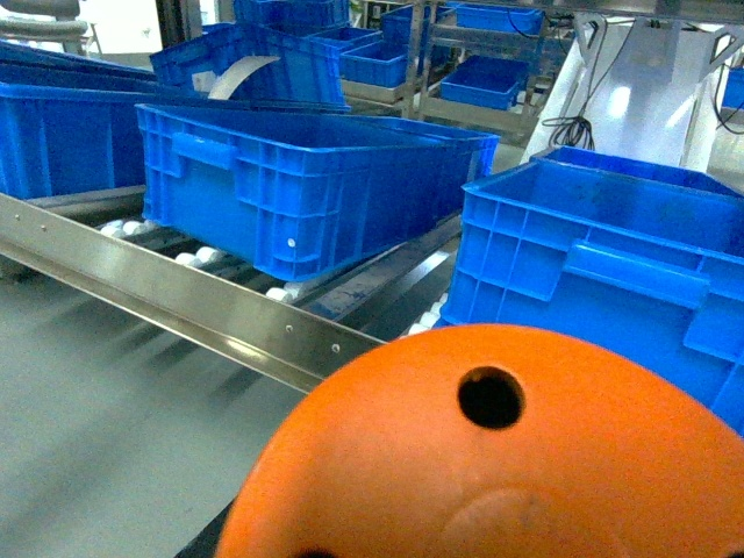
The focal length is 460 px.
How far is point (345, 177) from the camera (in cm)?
57.8
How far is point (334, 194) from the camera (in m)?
0.569
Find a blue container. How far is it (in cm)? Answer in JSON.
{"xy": [303, 197], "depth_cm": 53.3}
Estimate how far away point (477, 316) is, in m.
0.463
